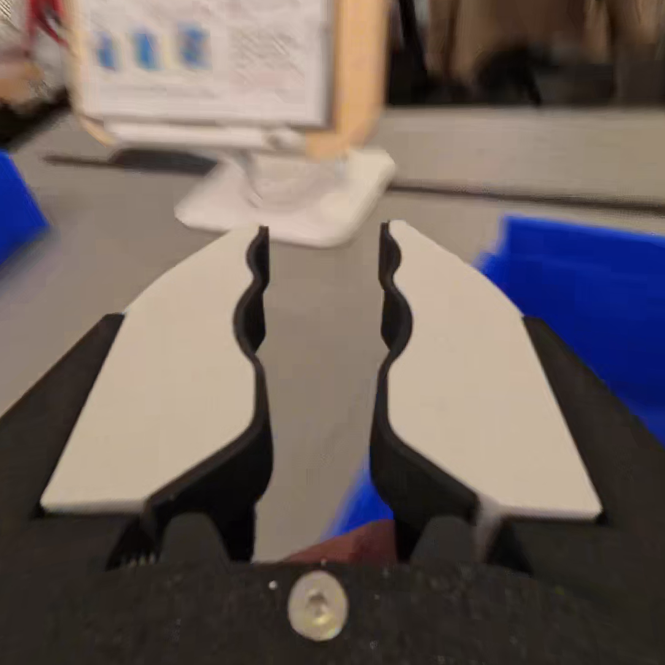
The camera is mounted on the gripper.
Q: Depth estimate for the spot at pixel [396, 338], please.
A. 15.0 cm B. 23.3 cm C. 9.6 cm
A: C
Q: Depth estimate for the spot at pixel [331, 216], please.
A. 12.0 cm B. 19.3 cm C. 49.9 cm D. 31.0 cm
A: C
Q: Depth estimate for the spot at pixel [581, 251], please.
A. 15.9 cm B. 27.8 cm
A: B
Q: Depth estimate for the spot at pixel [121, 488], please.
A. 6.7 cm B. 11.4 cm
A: A
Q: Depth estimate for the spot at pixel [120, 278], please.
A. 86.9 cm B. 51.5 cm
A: B
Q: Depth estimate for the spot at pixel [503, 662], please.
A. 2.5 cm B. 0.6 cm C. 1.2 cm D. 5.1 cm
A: D
